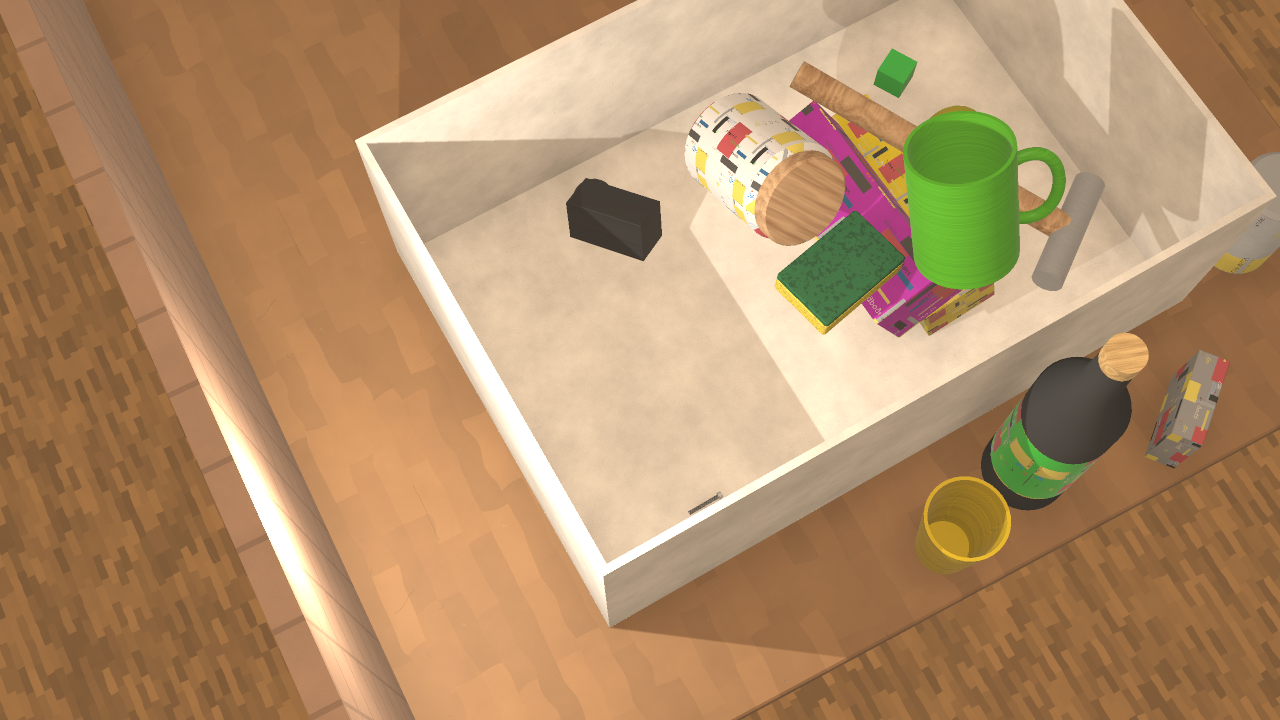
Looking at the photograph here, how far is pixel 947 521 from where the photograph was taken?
1.317m

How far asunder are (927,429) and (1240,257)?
346mm

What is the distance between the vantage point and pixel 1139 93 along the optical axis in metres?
1.273

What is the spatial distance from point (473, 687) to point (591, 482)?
7.92 inches

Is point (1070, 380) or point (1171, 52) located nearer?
point (1070, 380)

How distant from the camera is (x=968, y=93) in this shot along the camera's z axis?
4.780 feet

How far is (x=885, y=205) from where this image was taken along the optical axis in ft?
4.119

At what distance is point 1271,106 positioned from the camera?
2490 millimetres

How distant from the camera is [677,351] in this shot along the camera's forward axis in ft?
4.497

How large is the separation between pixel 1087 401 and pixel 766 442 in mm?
318

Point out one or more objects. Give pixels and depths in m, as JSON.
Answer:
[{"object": "mug", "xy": [972, 214], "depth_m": 1.133}, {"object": "jar", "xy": [764, 169], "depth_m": 1.184}]

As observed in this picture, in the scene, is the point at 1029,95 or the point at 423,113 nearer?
the point at 423,113

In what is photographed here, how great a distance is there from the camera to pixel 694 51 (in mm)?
1357

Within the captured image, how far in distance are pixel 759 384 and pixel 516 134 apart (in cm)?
30.8

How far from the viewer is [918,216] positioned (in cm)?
116.3

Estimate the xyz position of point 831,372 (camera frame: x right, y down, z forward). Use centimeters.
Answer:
(17.2, 1.1, 136.4)

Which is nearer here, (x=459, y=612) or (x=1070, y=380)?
(x=1070, y=380)

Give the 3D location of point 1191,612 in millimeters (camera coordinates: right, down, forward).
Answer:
(803, 368, 2216)
